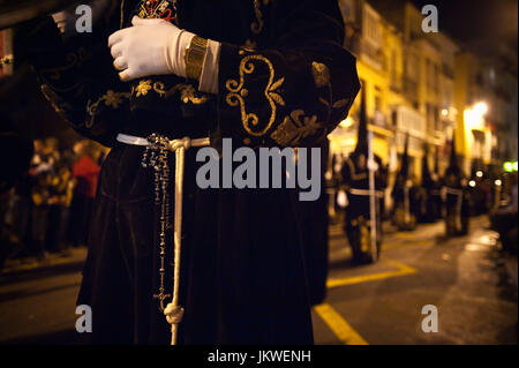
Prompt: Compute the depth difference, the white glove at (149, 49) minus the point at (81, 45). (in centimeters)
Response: approximately -19.8 cm

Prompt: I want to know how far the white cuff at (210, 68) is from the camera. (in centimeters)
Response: approximately 90.3 cm

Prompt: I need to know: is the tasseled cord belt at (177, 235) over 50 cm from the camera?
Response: yes

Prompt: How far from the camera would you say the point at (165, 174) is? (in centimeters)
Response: approximately 101.2 cm

